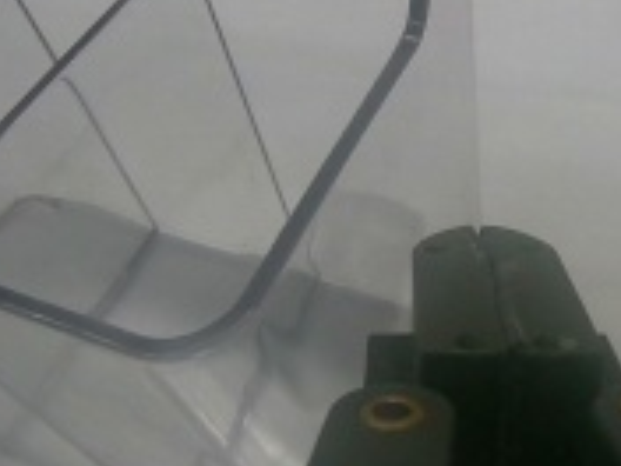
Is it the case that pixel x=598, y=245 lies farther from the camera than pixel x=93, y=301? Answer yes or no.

No.

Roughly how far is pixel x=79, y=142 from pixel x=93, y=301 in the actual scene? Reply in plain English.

It comes to 5.2 centimeters.

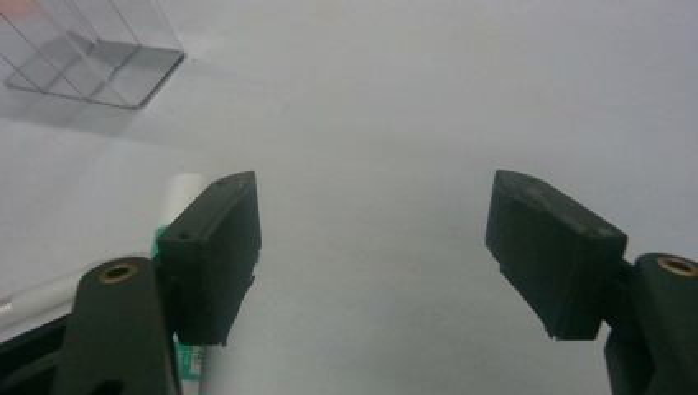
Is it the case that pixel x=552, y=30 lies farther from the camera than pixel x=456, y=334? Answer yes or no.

Yes.

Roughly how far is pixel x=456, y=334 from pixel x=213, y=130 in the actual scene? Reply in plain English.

It comes to 16.5 centimeters.

